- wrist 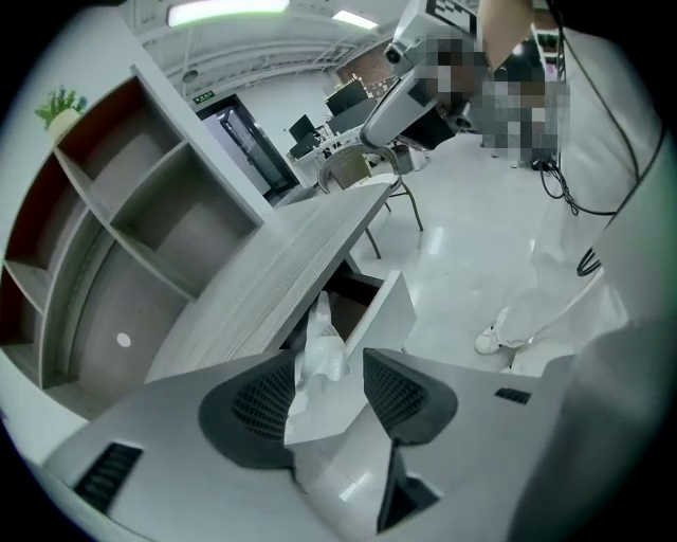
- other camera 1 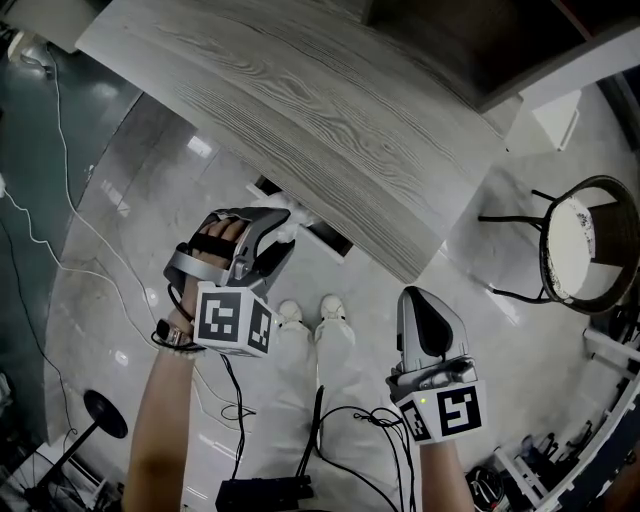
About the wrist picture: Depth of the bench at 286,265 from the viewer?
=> 0.174 m.
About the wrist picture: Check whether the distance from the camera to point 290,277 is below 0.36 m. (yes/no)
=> Yes.
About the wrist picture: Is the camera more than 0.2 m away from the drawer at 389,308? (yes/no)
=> No.
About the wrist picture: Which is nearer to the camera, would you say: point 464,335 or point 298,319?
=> Point 298,319.
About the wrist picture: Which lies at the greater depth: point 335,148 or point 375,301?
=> Point 335,148.
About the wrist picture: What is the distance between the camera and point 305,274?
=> 0.142 m.
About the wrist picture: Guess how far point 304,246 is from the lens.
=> 0.181 m.
